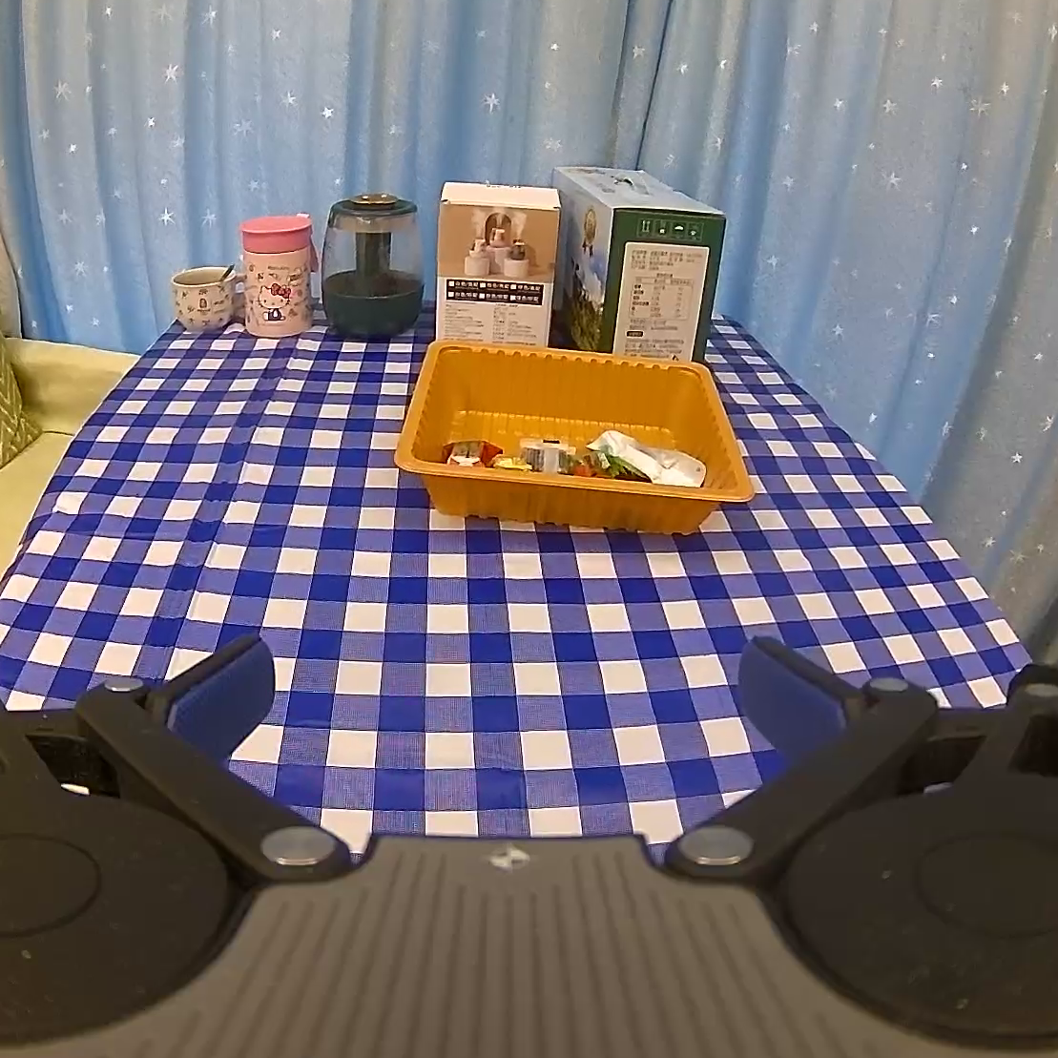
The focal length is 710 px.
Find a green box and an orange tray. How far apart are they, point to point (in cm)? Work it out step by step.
Green box: at (640, 250), depth ≈ 69.7 cm
Orange tray: at (491, 392), depth ≈ 69.5 cm
Gap across the image ≈ 21.2 cm
Depth gap = 69.7 − 69.5 = 0.2 cm
Straight-line distance = √(gap across the image² + depth gap²) = √(21.2² + 0.2²) = 21.2 cm
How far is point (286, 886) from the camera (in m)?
0.053
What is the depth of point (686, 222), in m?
0.687
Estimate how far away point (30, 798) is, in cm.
5.8
